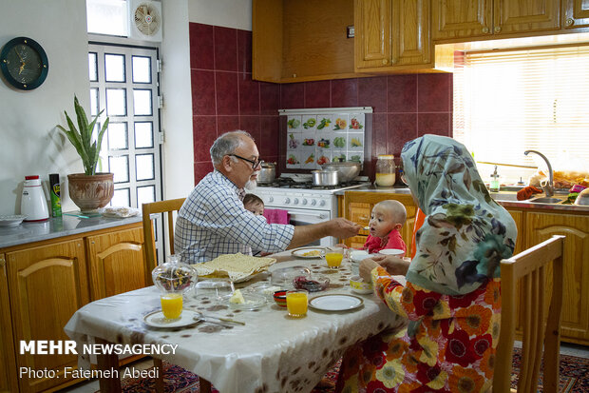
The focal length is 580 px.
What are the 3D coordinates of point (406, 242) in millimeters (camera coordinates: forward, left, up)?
(3830, -739, -302)

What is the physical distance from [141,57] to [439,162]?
3.13 meters

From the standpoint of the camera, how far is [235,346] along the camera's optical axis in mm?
1540

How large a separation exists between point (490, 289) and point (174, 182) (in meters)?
3.18

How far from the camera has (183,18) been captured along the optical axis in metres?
4.27

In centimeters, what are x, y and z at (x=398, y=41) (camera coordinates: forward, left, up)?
(404, -73, 108)

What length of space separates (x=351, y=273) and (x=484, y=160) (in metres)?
2.43

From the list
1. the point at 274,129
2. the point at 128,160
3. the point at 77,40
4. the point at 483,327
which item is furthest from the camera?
the point at 274,129

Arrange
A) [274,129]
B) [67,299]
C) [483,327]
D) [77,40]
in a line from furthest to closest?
[274,129] > [77,40] > [67,299] > [483,327]

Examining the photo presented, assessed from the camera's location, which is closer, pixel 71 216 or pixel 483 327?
pixel 483 327

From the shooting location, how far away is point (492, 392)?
1599 mm

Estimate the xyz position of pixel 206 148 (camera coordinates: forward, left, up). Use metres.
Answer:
(4.45, 0.67, 0.36)

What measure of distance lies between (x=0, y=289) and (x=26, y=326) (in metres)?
0.23

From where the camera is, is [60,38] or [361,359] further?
[60,38]

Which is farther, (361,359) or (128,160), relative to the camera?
(128,160)

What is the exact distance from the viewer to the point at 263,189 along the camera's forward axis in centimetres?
450

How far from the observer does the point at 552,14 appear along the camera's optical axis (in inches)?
136

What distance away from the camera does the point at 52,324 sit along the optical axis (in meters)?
2.88

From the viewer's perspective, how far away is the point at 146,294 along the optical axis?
2.05 m

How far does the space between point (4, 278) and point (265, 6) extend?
124 inches

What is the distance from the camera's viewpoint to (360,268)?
203 cm

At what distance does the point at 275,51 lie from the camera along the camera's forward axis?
504 centimetres

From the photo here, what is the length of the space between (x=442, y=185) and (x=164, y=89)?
10.3 ft
